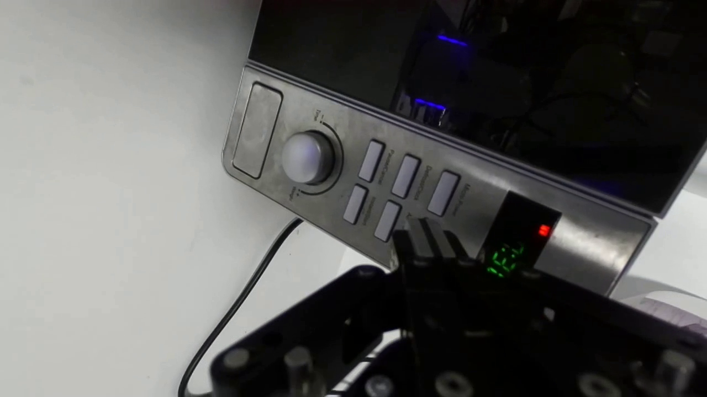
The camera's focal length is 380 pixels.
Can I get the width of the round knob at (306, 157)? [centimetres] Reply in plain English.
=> For the round knob at (306, 157), the width is 3 cm.
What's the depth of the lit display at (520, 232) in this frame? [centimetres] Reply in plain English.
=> The depth of the lit display at (520, 232) is 18 cm.
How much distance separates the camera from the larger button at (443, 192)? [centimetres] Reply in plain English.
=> The larger button at (443, 192) sits 19 cm from the camera.
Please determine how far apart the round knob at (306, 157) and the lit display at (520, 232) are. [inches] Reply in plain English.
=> The estimated distance from the lit display at (520, 232) to the round knob at (306, 157) is 5 in.
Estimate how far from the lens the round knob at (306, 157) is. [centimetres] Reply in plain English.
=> The distance from the camera to the round knob at (306, 157) is 22 cm.
